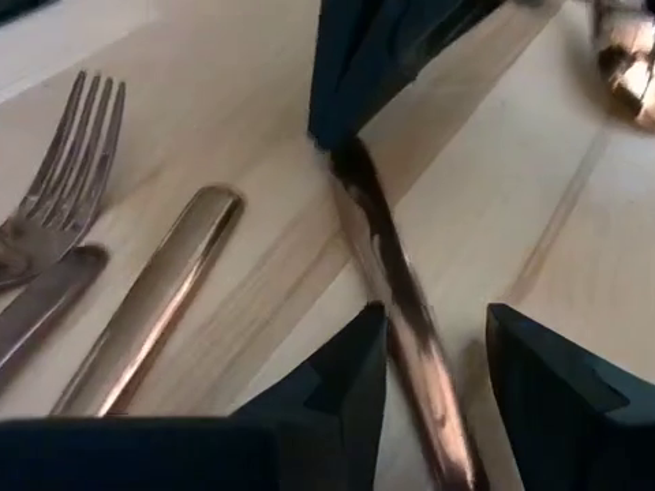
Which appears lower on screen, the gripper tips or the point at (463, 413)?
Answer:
the point at (463, 413)
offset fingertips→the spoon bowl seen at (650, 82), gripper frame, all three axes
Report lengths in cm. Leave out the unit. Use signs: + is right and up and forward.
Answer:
8.1, 5.6, 7.2
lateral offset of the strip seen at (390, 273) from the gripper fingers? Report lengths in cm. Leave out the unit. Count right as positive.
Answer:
-1.1
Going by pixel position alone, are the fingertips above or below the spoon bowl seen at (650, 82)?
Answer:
below
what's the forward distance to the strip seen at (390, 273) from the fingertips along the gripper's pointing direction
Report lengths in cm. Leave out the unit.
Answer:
1.3
